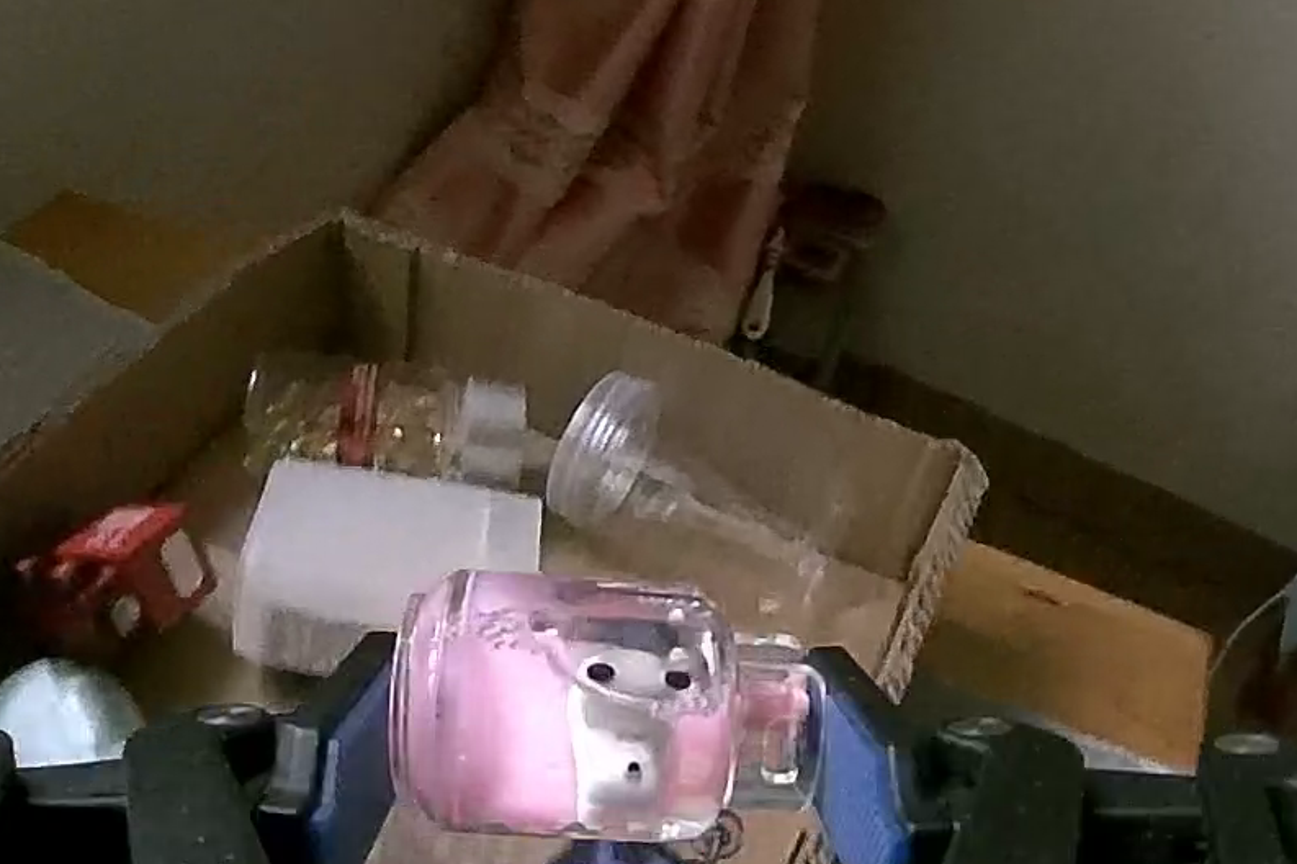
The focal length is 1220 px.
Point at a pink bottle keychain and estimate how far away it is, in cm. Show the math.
Position in the image: (553, 706)
Edges: (596, 838), (616, 585)
Apparent size = sqrt((616 - 596)**2 + (838 - 585)**2) = 254 px
True size ~ 2.6 cm
Depth = focal length * true size / apparent size = 1220 * 2.6 / 254 = 12.5 cm
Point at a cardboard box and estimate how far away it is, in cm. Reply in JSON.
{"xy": [80, 395], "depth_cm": 34.3}
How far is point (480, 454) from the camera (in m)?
0.384
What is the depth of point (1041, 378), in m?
1.238
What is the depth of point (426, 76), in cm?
94.7
